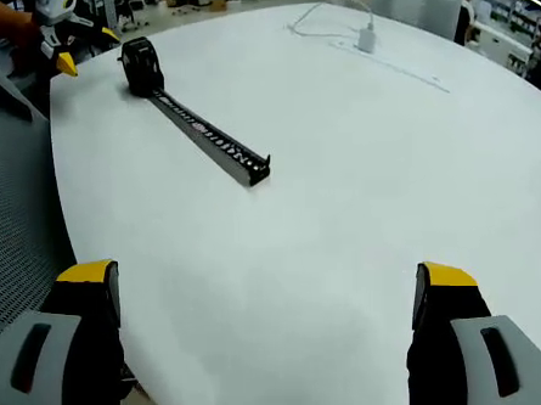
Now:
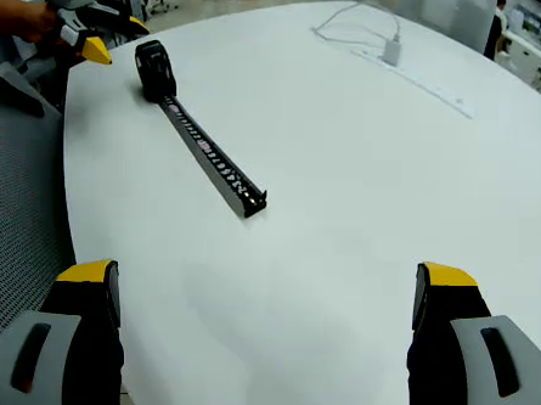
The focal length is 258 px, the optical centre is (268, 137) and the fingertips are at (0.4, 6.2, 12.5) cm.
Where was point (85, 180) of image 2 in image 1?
[78, 174]
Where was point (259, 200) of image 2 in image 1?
[262, 167]
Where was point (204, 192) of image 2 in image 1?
[204, 168]
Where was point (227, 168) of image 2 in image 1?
[226, 143]
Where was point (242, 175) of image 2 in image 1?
[242, 147]
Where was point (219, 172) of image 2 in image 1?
[218, 147]
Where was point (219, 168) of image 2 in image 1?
[218, 144]
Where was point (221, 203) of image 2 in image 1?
[223, 175]
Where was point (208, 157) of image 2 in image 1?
[205, 136]
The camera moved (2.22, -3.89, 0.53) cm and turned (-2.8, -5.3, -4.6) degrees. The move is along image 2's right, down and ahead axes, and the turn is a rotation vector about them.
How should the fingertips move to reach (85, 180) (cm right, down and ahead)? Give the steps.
In image 1: (78, 174)
Lens distortion: too large to triangulate
Depth by eye ≈ 24.8 cm
Right of the camera ≈ -21.7 cm
Down from the camera ≈ 5.1 cm
Offset = (right, down, depth) - fingertips = (-21.7, 5.1, 24.8) - (0.4, 6.2, 12.5) = (-22.1, -1.1, 12.3) cm
Would the fingertips close on that exact spot? no
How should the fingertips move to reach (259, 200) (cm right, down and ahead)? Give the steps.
In image 1: (262, 167)
Lens distortion: small
With the camera's turn undone = (262, 167) rotated by (2.8, 5.3, 4.6) degrees = (284, 155)
Disparity in y = 155 - 200 = -45 px
Pixels from centre = 155 - 137 = 18 px
Depth = (focal length * move down - pixels from centre * move ahead) / disparity = (258 * (-3.89) - 18 * 0.53) / (-45) = (-1003.62 - 9.54) / (-45) = -1013.16 / (-45) = 22.5 cm
Right of the camera = (x - centre x) * depth / focal length = (259 - 268) * 22.5 / 258 = -0.8 cm
Down from the camera = (y - centre y) * depth / focal length = (200 - 137) * 22.5 / 258 = 5.5 cm
Offset = (right, down, depth) - fingertips = (-0.8, 5.5, 22.5) - (0.4, 6.2, 12.5) = (-1.2, -0.7, 10.0) cm
Would the fingertips close on that exact spot? no
